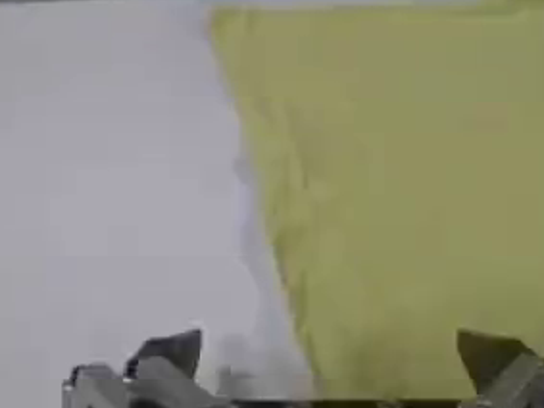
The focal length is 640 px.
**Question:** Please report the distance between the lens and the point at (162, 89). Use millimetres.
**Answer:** The camera is 436 mm from the point at (162, 89).

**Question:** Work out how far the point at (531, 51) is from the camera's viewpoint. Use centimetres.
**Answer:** Looks like 47.2 cm.

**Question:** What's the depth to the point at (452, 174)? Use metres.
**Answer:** Its depth is about 0.335 m.

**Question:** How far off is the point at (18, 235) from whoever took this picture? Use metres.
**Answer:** It's roughly 0.308 m from the lens.

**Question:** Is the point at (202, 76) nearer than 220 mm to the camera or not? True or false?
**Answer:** False

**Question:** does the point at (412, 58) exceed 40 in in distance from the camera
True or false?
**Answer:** False

